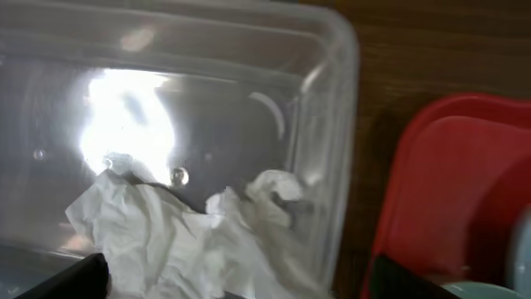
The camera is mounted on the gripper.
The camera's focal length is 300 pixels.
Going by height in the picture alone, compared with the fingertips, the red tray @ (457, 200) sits higher.
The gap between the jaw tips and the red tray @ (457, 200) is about 20.7 cm.
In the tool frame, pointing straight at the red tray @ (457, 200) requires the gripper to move down.
